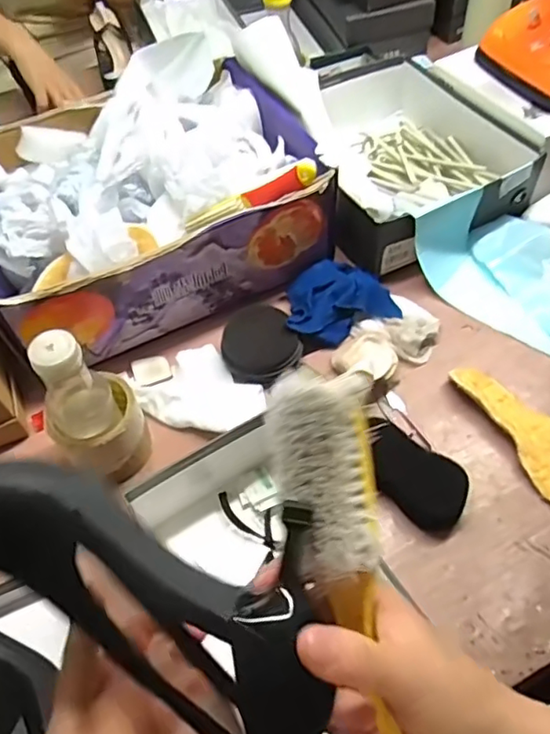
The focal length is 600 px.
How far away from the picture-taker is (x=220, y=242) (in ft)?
2.147

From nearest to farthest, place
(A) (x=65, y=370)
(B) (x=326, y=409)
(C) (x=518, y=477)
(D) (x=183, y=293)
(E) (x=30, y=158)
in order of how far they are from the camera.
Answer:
(B) (x=326, y=409) < (A) (x=65, y=370) < (C) (x=518, y=477) < (D) (x=183, y=293) < (E) (x=30, y=158)

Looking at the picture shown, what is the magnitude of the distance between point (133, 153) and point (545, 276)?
1.680 ft

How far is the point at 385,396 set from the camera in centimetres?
66.4

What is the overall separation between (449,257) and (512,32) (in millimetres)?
304

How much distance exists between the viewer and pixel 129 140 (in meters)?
0.674

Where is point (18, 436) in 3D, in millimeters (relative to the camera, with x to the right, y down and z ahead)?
(-280, 75, 653)

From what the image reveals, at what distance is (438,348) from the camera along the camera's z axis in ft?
2.272

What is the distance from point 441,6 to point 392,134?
0.320m

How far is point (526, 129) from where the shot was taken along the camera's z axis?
29.33 inches

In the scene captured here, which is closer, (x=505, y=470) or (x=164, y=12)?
(x=505, y=470)

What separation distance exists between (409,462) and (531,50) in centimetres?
55.8

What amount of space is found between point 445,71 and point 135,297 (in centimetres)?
55.0

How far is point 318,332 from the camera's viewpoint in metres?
0.696

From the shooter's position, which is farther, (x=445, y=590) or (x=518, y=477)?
(x=518, y=477)

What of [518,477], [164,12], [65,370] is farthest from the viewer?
[164,12]

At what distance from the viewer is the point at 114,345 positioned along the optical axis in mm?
704

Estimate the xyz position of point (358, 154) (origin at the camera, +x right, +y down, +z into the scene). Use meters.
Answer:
(0.120, -0.304, 0.860)

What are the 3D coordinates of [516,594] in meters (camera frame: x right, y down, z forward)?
(0.216, 0.203, 0.531)

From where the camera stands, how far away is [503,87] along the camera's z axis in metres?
0.787

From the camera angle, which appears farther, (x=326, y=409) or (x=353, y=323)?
(x=353, y=323)

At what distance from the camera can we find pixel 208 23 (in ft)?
3.320

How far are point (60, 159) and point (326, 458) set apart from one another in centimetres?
64.7
